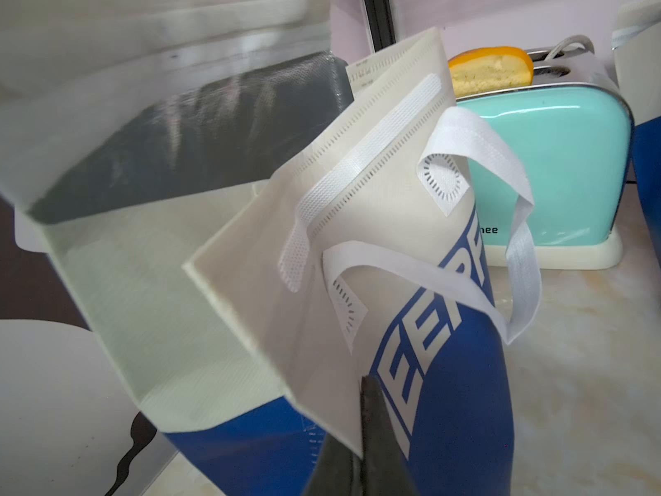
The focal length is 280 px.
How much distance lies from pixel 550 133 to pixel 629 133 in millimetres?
60

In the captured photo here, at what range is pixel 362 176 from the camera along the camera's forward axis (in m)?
0.108

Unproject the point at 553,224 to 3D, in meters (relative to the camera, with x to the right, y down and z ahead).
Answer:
(0.231, -0.023, 0.265)

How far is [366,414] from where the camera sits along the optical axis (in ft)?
0.251

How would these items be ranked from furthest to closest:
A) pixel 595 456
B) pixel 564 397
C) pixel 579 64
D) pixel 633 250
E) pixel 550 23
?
pixel 550 23 > pixel 633 250 > pixel 579 64 > pixel 564 397 > pixel 595 456

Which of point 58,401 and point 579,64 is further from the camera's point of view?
point 58,401

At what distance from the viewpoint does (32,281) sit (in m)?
0.255

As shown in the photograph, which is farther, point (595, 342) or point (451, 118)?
point (595, 342)

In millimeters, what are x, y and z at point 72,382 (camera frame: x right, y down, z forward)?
(-241, 118, 290)

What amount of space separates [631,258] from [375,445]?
1.248ft

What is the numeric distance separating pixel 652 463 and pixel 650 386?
0.055m

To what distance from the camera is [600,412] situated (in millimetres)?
204

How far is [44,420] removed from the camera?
0.282 m

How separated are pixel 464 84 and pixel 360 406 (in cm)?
28.5

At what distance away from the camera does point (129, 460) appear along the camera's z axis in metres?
0.337

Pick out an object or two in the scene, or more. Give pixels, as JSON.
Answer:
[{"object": "white handle", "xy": [514, 240]}]

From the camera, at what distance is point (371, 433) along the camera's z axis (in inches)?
2.77

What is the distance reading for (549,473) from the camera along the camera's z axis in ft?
0.636
